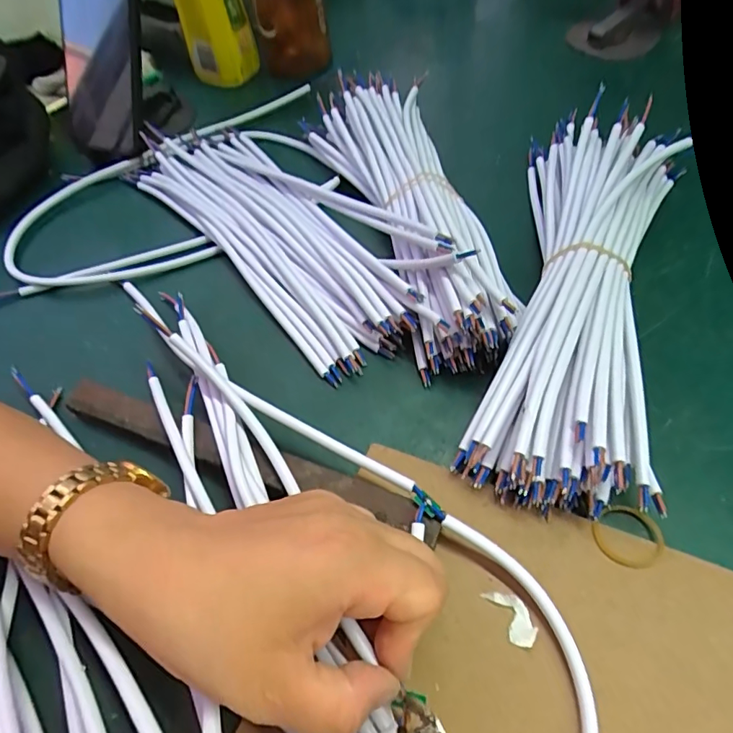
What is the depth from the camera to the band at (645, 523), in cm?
24.4
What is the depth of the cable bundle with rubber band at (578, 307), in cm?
31.4
